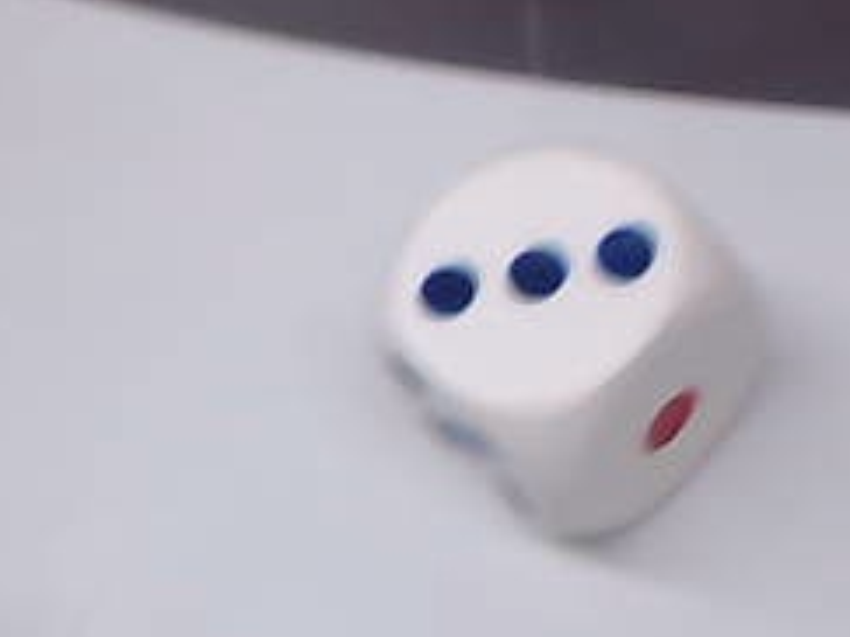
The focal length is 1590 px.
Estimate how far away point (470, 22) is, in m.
1.184
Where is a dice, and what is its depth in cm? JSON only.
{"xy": [575, 330], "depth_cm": 41.1}
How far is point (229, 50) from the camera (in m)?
0.601
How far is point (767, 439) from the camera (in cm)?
47.4
